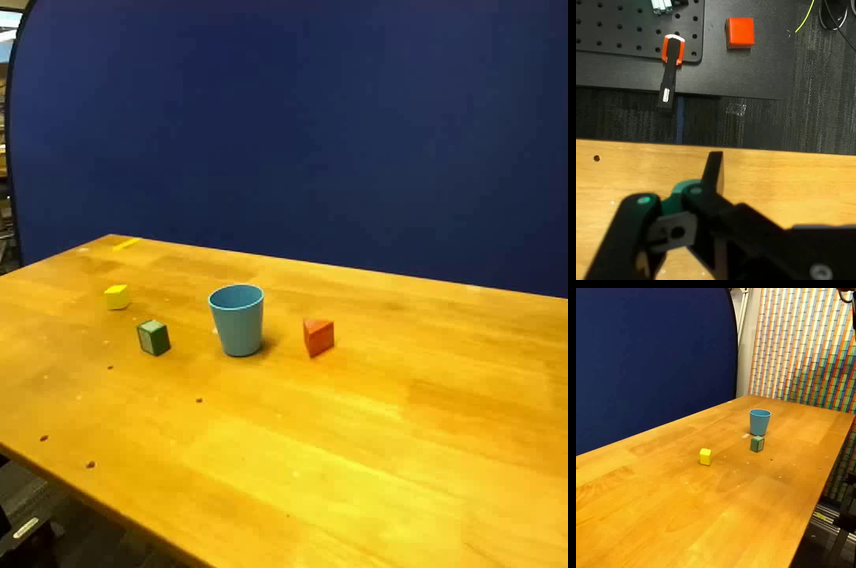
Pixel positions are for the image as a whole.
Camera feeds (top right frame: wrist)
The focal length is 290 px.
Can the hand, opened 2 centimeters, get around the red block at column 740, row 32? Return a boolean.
false
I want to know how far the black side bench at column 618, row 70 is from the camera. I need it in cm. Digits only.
41.0
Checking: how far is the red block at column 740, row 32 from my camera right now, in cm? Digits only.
42.7
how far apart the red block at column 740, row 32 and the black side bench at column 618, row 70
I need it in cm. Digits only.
18.6
